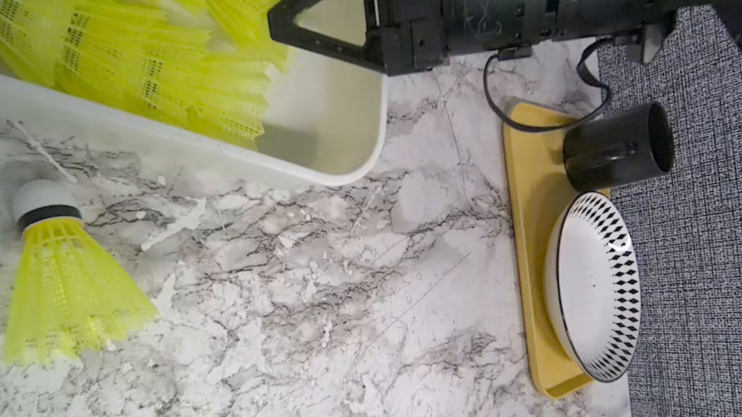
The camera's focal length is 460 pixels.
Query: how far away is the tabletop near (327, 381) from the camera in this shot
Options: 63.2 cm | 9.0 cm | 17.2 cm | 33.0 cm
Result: 33.0 cm
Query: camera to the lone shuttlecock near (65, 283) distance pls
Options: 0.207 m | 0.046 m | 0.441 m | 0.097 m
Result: 0.207 m
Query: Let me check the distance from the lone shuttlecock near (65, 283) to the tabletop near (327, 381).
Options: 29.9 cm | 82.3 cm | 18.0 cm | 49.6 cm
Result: 18.0 cm
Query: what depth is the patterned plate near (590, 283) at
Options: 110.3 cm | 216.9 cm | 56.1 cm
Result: 56.1 cm
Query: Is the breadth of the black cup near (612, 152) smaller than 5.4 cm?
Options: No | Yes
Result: No
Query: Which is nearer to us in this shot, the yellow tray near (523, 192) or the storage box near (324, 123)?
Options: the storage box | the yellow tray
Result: the storage box
